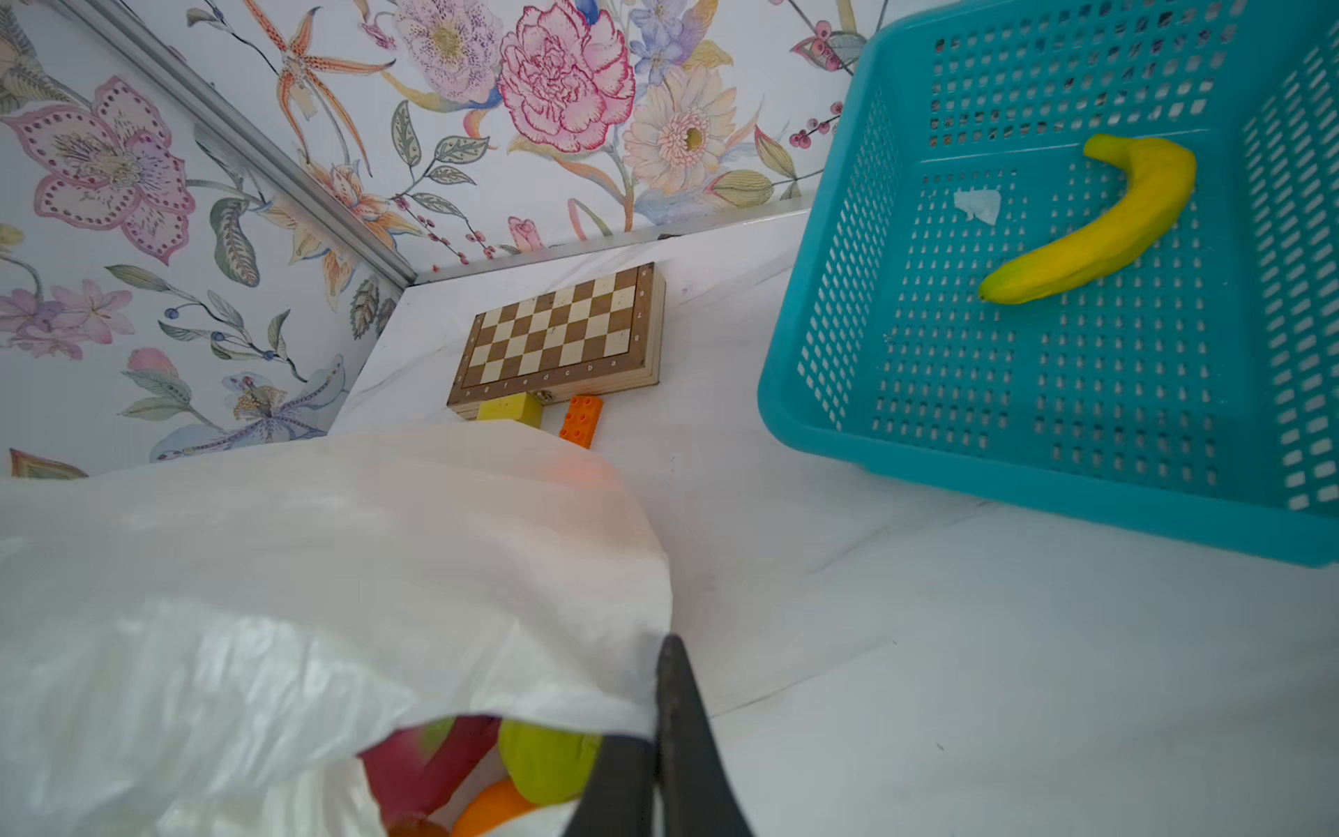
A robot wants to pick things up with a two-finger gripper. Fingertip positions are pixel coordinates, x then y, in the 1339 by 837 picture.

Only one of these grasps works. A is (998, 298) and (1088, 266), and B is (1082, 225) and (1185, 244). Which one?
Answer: B

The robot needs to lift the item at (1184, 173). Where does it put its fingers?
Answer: [[1081, 213], [1154, 276]]

